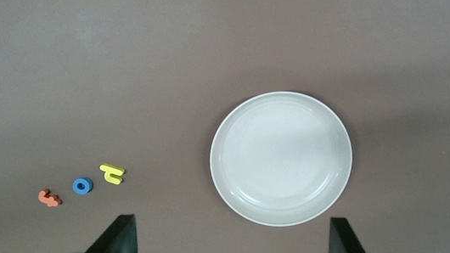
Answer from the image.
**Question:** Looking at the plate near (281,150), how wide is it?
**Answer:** 0.198 metres

